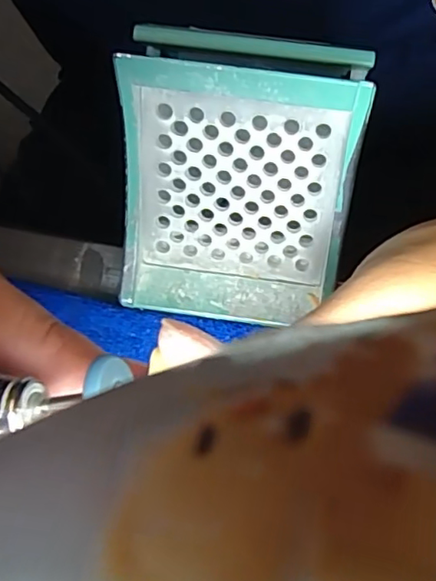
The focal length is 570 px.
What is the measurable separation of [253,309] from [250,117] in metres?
0.07

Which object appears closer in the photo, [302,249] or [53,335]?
[53,335]

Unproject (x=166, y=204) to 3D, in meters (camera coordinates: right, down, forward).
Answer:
(-0.017, -0.030, 0.197)

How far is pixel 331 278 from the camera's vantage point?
193 mm

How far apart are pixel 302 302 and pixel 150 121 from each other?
81 mm

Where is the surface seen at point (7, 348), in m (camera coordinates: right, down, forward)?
(-0.048, 0.013, 0.137)

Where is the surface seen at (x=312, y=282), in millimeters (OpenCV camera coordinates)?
(34, -3, 205)

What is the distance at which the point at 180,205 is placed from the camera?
0.20 metres

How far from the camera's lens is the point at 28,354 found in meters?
0.14

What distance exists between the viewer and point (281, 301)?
0.669 feet

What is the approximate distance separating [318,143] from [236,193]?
0.108 ft

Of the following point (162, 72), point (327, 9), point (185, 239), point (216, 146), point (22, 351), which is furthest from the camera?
point (327, 9)

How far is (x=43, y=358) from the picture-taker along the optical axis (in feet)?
0.45

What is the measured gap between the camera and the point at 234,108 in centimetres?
17.2

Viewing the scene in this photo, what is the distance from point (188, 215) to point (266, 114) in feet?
0.15

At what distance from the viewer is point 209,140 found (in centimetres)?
18.0

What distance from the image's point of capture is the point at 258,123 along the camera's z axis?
17.4 centimetres

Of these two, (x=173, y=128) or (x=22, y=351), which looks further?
(x=173, y=128)

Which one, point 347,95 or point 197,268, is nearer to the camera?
point 347,95

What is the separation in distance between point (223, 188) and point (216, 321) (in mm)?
48

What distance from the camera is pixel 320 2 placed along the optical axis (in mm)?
237

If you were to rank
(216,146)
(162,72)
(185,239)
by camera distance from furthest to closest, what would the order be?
(185,239) > (216,146) > (162,72)

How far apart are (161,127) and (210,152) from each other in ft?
0.06
